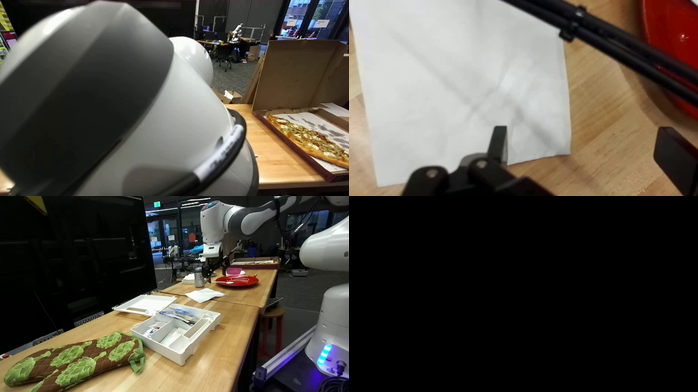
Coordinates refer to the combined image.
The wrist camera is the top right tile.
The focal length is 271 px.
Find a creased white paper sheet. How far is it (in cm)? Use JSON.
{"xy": [458, 81], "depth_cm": 22.5}
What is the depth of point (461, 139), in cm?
22.9
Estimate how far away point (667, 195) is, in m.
0.292
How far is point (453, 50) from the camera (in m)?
0.223
